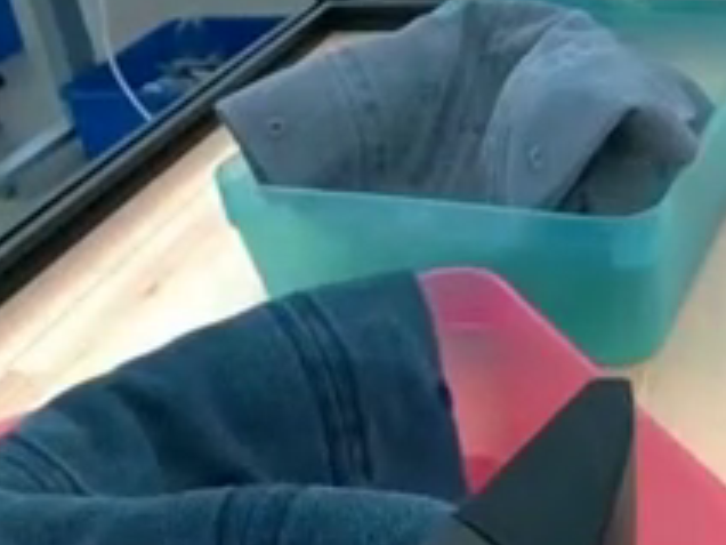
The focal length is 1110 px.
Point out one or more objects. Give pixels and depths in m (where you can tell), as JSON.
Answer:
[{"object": "blue hat", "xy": [203, 488]}, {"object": "grey hat", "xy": [477, 101], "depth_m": 0.461}]

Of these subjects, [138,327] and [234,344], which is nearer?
[234,344]

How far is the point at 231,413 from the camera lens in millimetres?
282

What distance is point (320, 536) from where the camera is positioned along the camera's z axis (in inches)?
7.48

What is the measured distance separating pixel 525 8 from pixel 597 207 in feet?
0.404

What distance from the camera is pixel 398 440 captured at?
301 mm

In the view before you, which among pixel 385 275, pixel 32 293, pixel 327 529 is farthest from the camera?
pixel 32 293

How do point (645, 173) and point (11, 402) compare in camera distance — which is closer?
point (645, 173)

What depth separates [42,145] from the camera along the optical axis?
2.866 m

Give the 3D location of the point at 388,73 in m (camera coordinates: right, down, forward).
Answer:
(0.012, -0.082, 0.463)

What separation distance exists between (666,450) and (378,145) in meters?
0.224

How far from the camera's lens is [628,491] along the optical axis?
0.277 feet

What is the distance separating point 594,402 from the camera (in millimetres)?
98

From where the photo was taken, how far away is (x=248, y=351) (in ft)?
0.952

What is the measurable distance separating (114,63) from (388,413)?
8.778 feet

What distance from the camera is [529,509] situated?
7.7 cm

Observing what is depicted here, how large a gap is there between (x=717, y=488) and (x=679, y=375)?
0.505 ft

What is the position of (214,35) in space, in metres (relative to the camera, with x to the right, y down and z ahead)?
(-0.363, -0.603, 2.955)
